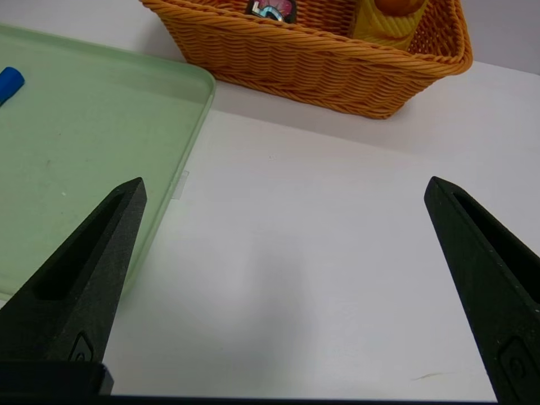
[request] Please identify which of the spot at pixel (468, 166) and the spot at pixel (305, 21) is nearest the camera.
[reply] The spot at pixel (468, 166) is closer to the camera.
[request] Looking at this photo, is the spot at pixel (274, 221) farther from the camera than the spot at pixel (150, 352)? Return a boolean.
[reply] true
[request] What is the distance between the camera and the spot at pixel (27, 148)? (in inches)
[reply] It's roughly 11.5 inches from the lens.
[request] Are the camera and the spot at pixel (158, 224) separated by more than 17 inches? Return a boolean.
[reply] false
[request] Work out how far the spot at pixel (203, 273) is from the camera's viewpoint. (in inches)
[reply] Around 9.9 inches.
